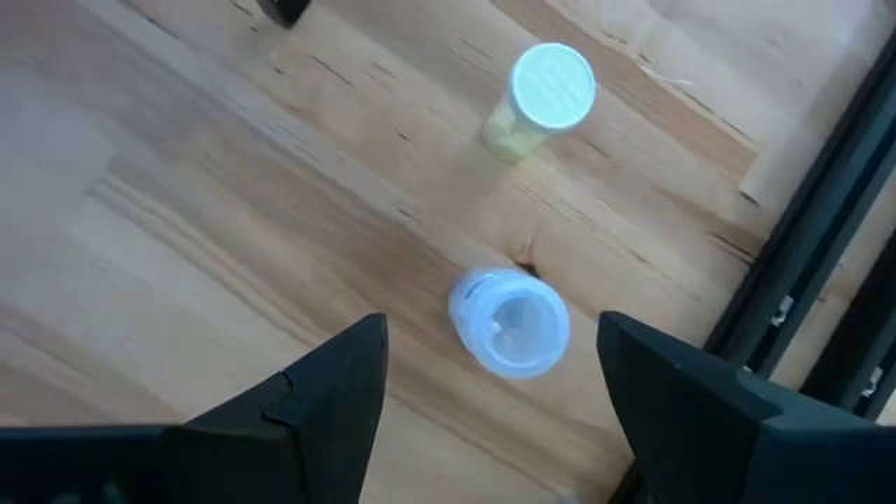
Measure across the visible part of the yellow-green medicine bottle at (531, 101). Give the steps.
True size ≈ 2.4 cm
Opposite edges: (507, 88), (575, 124)
Size in the image = √((575 − 507)² + (124 − 88)²) = 77 px
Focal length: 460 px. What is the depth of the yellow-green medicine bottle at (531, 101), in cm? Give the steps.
Distance = focal length × true size / size in the image = 460 × 2.4 / 77 = 14.3 cm
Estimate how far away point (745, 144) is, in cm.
21.7
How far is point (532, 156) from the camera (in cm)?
20.6
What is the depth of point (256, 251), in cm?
18.9
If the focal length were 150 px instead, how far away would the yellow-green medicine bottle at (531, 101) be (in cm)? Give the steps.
Distance = focal length × true size / size in the image = 150 × 2.4 / 77 = 4.7 cm
